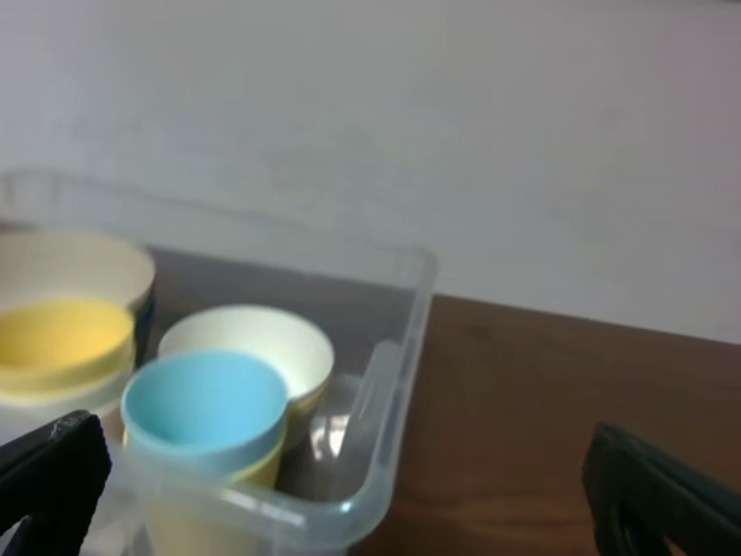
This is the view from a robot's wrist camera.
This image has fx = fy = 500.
Question: Need the left-right offset of the yellow cup seen at x=50, y=346 wrt the fingertips. Report lengths in inches.
Answer: left 6.1

Question: Need the left-right offset of the blue cup seen at x=204, y=410 wrt the fingertips. Report lengths in inches.
Answer: left 2.8

Question: Need the left-right offset of the container seen at x=235, y=257 wrt the fingertips. Report lengths in inches.
Answer: left 3.6

Question: Would the container seen at x=235, y=257 remain out ahead of the end effector after it moves 20 in forward?
Answer: no

Question: Would the gripper still be short of the yellow cup seen at x=50, y=346 after advancing 4.3 in in the direction it points?
Answer: yes

Question: What forward advance puts the fingertips level with the blue cup seen at x=204, y=410? Report lengths in inches.
Answer: 5.3

